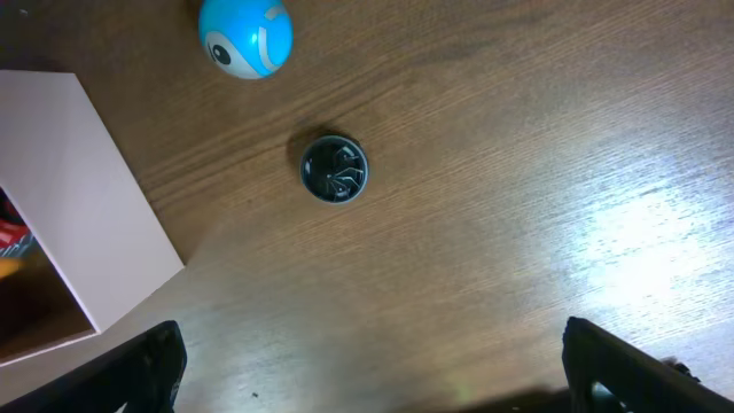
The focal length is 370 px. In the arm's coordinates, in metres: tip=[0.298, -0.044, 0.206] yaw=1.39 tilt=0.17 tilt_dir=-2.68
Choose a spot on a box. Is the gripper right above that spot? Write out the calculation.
Box: at (67, 181)
Spot straight below the gripper: (393, 172)
Offset right in the picture ≈ -0.227 m
Offset up in the picture ≈ 0.001 m
Picture right, in the arm's axes = (cos(yaw), sin(yaw)) = (cos(1.39), sin(1.39)) = (0.180, 0.984)
Picture up, in the arm's axes = (-sin(yaw), cos(yaw)) = (-0.984, 0.180)
Move = offset right · picture right + offset up · picture up = -0.227 · (0.180, 0.984) + 0.001 · (-0.984, 0.180) = (-0.042, -0.223) m
Goal = tip + move = (0.298, -0.044) + (-0.042, -0.223) = (0.256, -0.267) m
Distance to move = √((-0.042)² + (-0.223)²) = 0.227 m
Lined up (within 0.02 m)? 0.227 ≥ 0.02, so no
